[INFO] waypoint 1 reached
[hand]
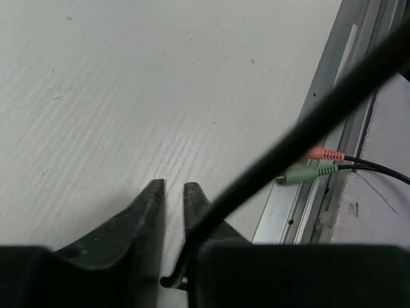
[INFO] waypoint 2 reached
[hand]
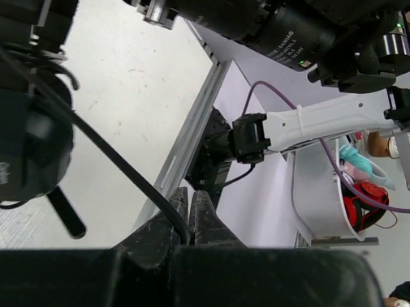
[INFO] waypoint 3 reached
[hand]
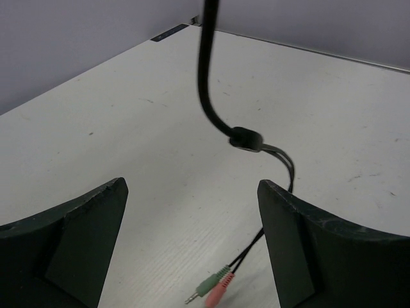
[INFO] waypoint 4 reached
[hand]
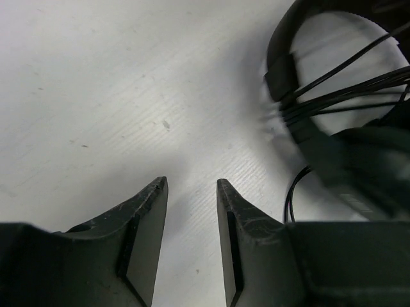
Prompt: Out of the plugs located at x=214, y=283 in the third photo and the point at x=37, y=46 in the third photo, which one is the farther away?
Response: the point at x=37, y=46 in the third photo

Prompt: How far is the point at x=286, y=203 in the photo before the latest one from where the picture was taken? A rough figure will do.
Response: about 10 cm

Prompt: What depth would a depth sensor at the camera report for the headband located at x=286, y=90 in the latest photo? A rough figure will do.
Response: about 17 cm

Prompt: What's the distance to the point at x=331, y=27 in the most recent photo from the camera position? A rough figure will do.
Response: about 23 cm

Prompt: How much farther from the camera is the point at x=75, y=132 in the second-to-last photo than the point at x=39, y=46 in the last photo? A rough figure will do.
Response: 23 cm

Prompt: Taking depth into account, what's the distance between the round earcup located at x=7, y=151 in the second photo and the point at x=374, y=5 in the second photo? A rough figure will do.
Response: about 25 cm

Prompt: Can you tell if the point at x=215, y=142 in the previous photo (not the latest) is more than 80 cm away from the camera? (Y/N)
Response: N

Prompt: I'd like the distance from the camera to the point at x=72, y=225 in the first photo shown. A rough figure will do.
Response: about 15 cm

